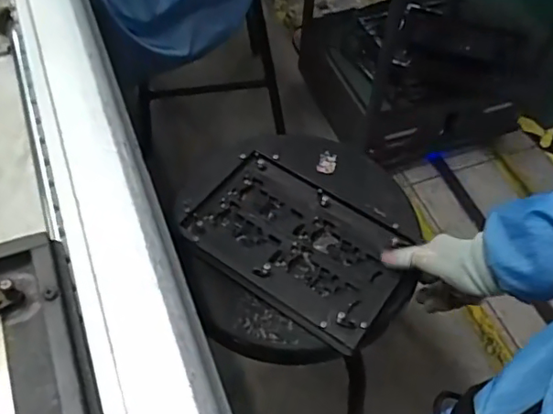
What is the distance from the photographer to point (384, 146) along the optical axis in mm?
1337

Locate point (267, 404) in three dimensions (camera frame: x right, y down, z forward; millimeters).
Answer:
(-15, 344, 978)

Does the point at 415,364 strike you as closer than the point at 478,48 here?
Yes

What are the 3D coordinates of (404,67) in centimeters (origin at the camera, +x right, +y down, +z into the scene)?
(28.8, -31.5, 126.5)

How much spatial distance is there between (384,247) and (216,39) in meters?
0.557

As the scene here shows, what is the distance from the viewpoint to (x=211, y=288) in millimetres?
643

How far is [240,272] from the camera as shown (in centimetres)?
65.4

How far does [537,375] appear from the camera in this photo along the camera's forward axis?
38.2cm

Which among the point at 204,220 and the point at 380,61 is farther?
the point at 380,61

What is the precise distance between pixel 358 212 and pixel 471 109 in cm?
79.9

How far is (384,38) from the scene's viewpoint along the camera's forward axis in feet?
4.183

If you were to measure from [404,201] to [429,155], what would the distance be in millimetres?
704

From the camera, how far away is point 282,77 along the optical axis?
1.603 m

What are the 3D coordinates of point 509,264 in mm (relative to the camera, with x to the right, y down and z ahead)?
(202, 50, 487)

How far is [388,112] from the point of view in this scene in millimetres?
1299

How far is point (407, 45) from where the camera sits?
1.283 metres

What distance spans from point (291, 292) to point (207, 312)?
98mm

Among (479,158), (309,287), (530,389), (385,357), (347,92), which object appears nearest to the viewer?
(530,389)

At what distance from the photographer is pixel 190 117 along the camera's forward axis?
1435mm

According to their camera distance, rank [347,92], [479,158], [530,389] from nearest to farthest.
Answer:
1. [530,389]
2. [347,92]
3. [479,158]

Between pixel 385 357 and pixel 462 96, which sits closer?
pixel 385 357

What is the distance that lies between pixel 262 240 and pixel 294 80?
1.001m

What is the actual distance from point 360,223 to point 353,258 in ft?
0.163
